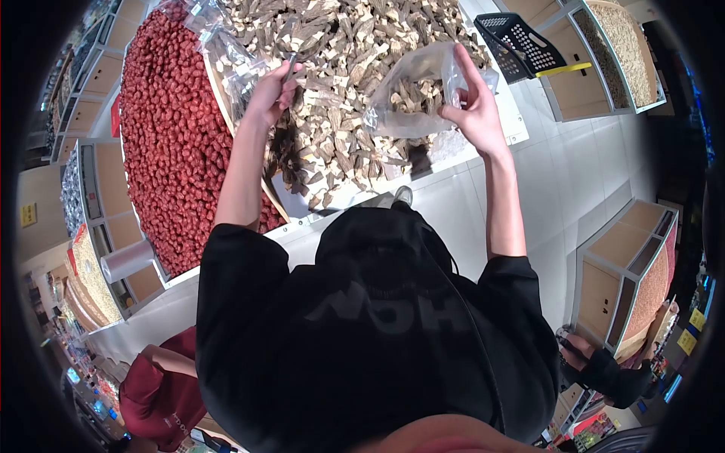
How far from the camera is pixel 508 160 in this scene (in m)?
0.25

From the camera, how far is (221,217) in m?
0.32

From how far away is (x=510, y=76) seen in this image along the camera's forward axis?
0.88 meters

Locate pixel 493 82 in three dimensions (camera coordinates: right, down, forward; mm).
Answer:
(264, -295, 374)

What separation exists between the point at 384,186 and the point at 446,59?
366 millimetres

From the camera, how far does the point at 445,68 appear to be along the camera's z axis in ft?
0.82

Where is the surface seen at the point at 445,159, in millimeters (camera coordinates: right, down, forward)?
(198, -160, 565)

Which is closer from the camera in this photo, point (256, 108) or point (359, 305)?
point (359, 305)

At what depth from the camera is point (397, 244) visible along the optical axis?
46.0cm

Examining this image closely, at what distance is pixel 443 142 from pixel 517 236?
0.34 metres

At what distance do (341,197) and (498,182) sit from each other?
15.09 inches

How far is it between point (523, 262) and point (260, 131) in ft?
1.55

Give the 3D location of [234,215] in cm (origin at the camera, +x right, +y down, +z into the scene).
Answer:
(-21.2, -0.8, 31.9)

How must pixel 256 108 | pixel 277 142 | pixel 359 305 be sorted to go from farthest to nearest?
1. pixel 277 142
2. pixel 256 108
3. pixel 359 305

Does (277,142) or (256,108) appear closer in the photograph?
(256,108)

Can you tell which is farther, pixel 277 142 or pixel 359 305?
pixel 277 142

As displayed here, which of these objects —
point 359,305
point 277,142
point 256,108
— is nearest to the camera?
point 359,305

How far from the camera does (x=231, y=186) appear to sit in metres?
0.31

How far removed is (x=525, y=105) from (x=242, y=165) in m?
1.89

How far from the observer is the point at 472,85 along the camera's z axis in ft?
0.78

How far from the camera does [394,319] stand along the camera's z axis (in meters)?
0.25

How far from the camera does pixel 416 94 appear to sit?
1.368ft

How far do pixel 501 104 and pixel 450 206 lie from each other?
3.394ft
